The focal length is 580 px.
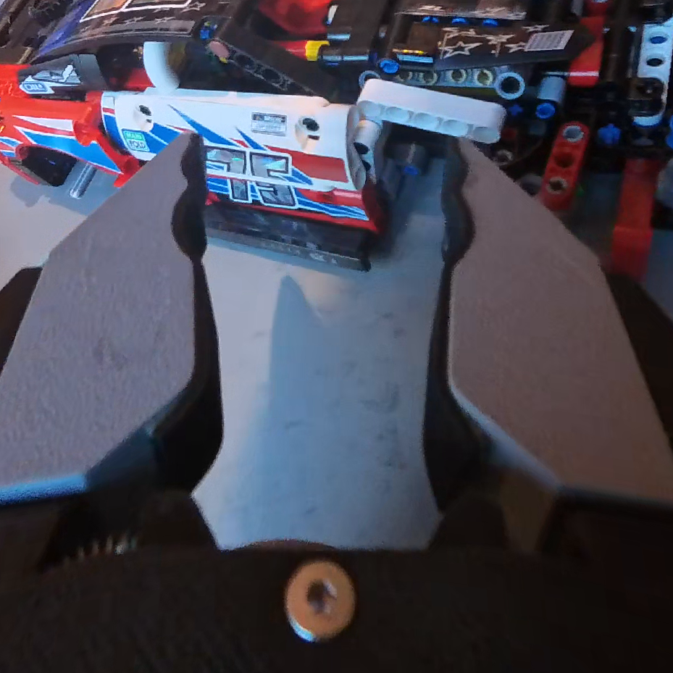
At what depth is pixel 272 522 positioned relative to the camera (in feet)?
0.57

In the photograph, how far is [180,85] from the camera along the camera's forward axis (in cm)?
17.4

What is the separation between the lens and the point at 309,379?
18.1cm

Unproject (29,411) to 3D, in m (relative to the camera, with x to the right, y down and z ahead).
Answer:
(-0.037, 0.008, 0.073)

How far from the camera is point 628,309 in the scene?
8.6 centimetres

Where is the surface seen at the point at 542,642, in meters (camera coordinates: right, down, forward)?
(0.017, 0.023, 0.055)

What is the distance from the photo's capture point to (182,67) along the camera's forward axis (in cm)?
17.3

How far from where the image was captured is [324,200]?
17.0cm

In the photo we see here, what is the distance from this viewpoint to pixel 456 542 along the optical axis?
0.06 m

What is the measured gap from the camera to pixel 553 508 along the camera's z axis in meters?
0.07

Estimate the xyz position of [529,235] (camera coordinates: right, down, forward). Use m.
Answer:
(0.032, -0.018, 0.097)

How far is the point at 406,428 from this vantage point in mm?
168
